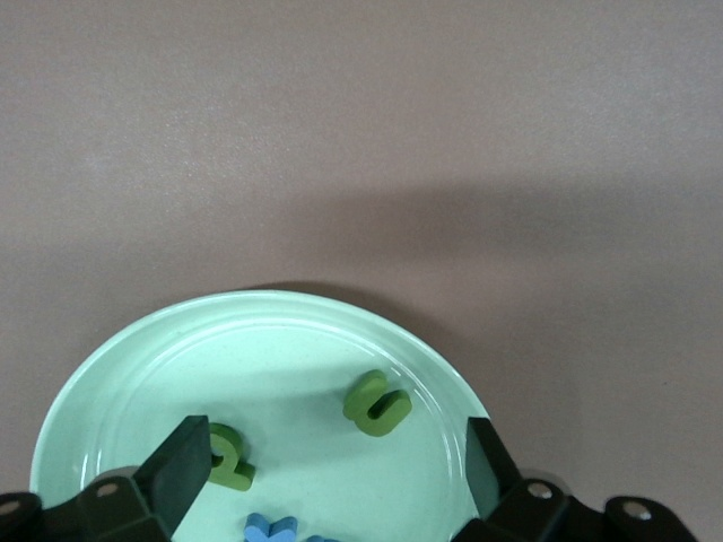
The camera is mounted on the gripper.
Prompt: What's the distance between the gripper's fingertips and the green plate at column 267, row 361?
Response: 4.9 cm

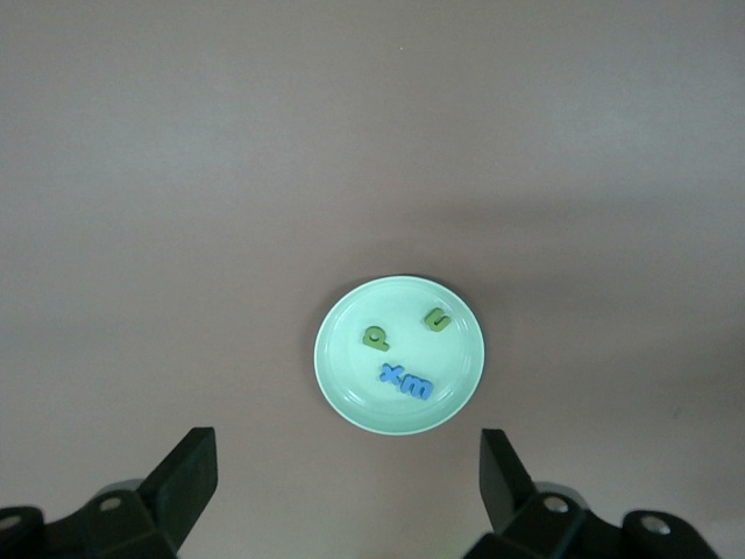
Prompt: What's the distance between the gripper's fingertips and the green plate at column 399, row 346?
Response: 38.8 cm

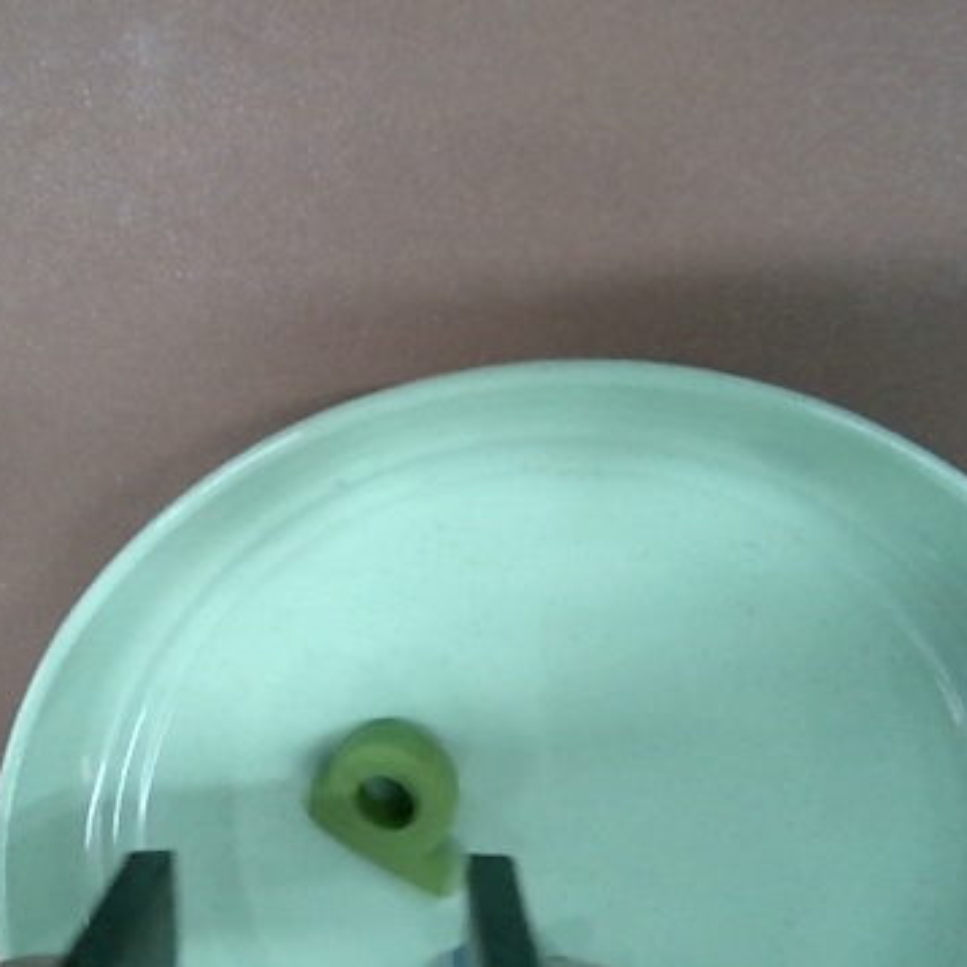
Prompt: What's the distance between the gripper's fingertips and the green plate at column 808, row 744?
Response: 9.5 cm

